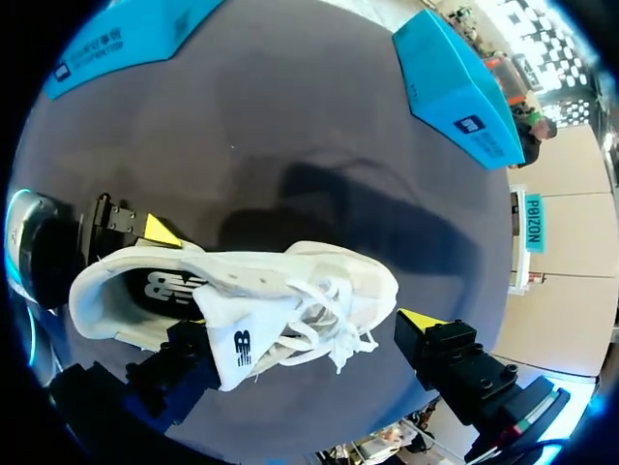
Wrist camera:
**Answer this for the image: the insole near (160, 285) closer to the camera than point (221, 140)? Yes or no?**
Yes

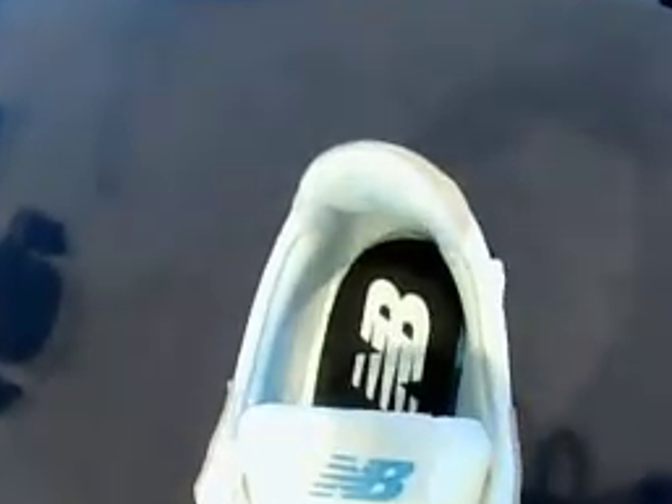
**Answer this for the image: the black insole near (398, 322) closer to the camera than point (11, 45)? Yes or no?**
Yes

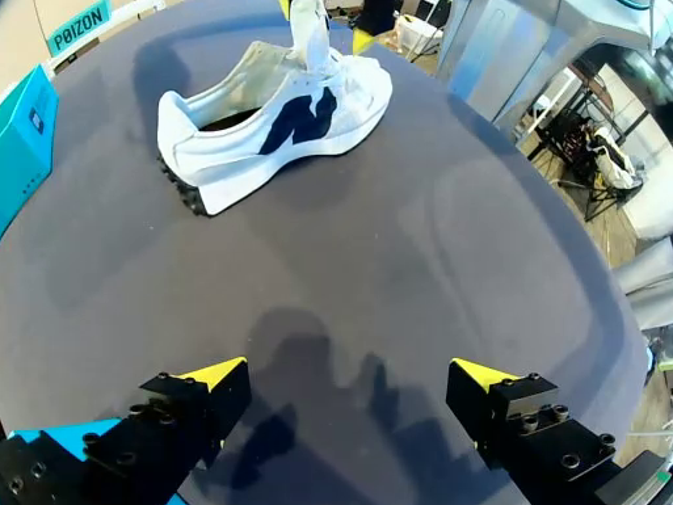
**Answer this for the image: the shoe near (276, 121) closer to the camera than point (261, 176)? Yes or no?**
Yes

